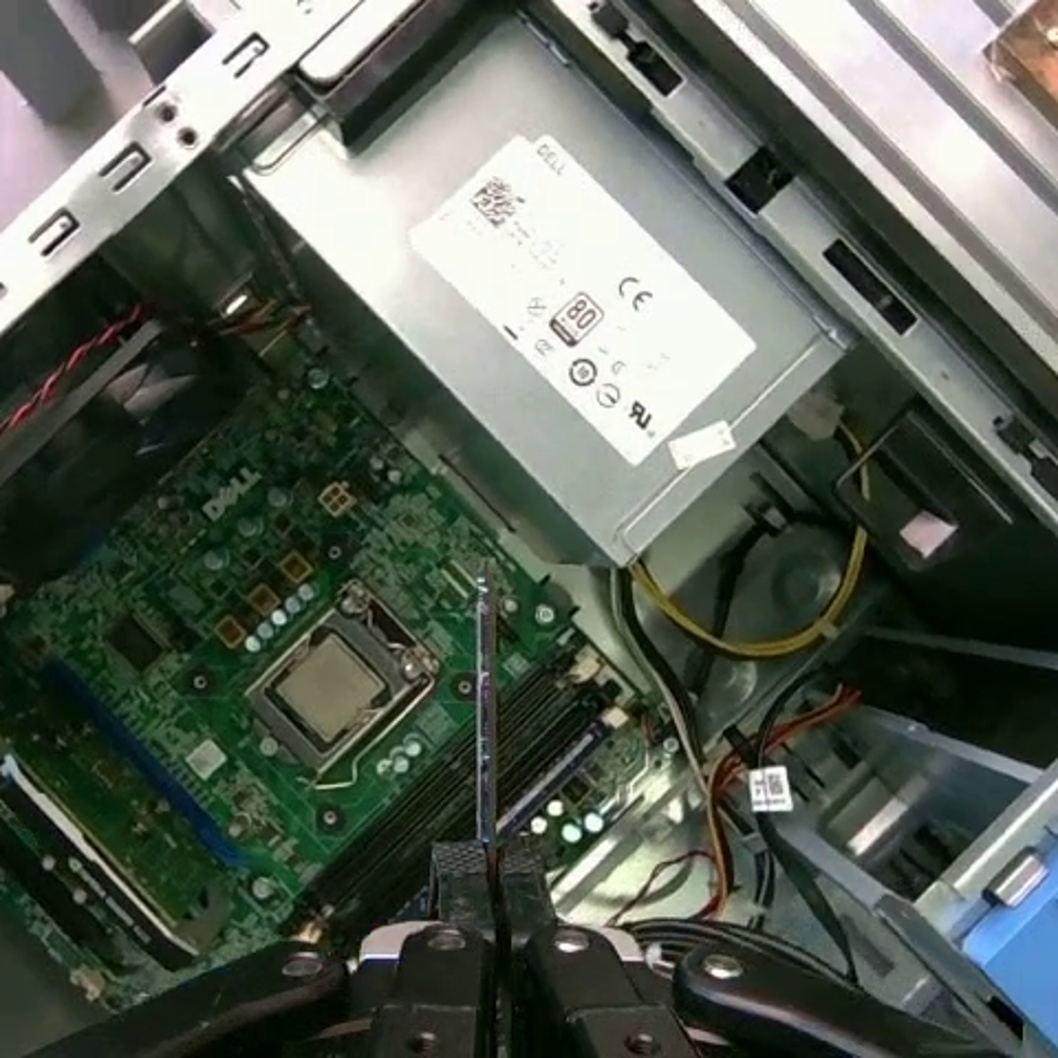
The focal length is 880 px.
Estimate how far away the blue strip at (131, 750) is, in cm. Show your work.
Physical size ≈ 11.2 cm
Opposite edges: (46, 661), (241, 864)
Size in the image = √((241 − 46)² + (864 − 661)²) = 281 px
Depth = focal length × physical size / size in the image = 880 × 11.2 / 281 = 35.1 cm
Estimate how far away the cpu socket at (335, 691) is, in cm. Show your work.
Physical size ≈ 6.6 cm
Opposite edges: (282, 745), (402, 624)
Size in the image = √((402 − 282)² + (745 − 624)²) = 170 px
Depth = focal length × physical size / size in the image = 880 × 6.6 / 170 = 34.2 cm
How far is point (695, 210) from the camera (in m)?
0.211
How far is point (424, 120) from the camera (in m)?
0.213
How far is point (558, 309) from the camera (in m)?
0.211
